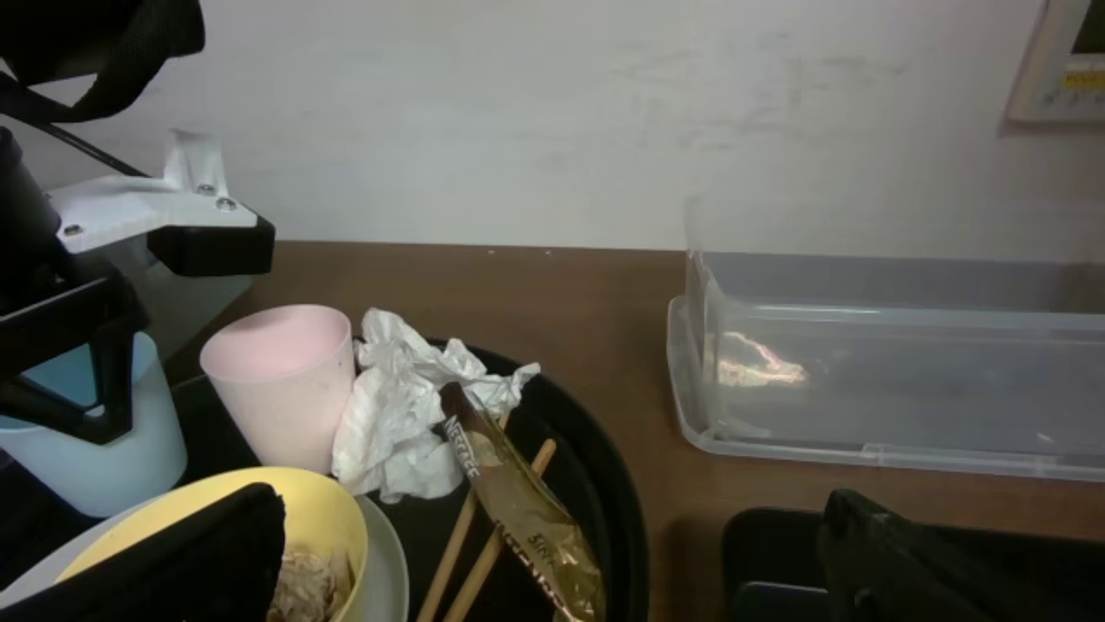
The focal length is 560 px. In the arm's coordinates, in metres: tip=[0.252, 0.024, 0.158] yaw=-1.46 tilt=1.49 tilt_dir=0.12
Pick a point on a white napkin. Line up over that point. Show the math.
White napkin: pixel (392, 456)
Where the gripper would land: below the image
Error right in the image ≈ -0.091 m
Error up in the image ≈ 0.165 m
Image right, in the arm's axes = (cos(yaw), sin(yaw)) = (cos(-1.46), sin(-1.46)) = (0.111, -0.994)
Image up, in the arm's axes = (-sin(yaw), cos(yaw)) = (0.994, 0.111)
Move = error right × image right + error up × image up = -0.091 × (0.111, -0.994) + 0.165 × (0.994, 0.111) = (0.154, 0.109) m
New position = tip + move = (0.252, 0.024) + (0.154, 0.109) = (0.406, 0.133) m
Length of the move = √(0.154² + 0.109²) = 0.189 m
Lined up before moving (within 0.02 m)? 0.189 ≥ 0.02, so no
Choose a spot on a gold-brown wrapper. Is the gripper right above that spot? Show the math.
Gold-brown wrapper: pixel (543, 534)
Where the gripper would land: below the image
Error right in the image ≈ -0.007 m
Error up in the image ≈ 0.112 m
Image right, in the arm's axes = (cos(yaw), sin(yaw)) = (cos(-1.46), sin(-1.46)) = (0.111, -0.994)
Image up, in the arm's axes = (-sin(yaw), cos(yaw)) = (0.994, 0.111)
Move = error right × image right + error up × image up = -0.007 × (0.111, -0.994) + 0.112 × (0.994, 0.111) = (0.111, 0.019) m
New position = tip + move = (0.252, 0.024) + (0.111, 0.019) = (0.363, 0.043) m
Length of the move = √(0.111² + 0.019²) = 0.113 m
Lined up (within 0.02 m)? 0.113 ≥ 0.02, so no
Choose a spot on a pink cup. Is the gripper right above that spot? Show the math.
Pink cup: pixel (278, 356)
Where the gripper would land: below the image
Error right in the image ≈ -0.166 m
Error up in the image ≈ 0.211 m
Image right, in the arm's axes = (cos(yaw), sin(yaw)) = (cos(-1.46), sin(-1.46)) = (0.111, -0.994)
Image up, in the arm's axes = (-sin(yaw), cos(yaw)) = (0.994, 0.111)
Move = error right × image right + error up × image up = -0.166 × (0.111, -0.994) + 0.211 × (0.994, 0.111) = (0.191, 0.188) m
New position = tip + move = (0.252, 0.024) + (0.191, 0.188) = (0.443, 0.212) m
Length of the move = √(0.191² + 0.188²) = 0.268 m
Lined up (within 0.02 m)? 0.268 ≥ 0.02, so no
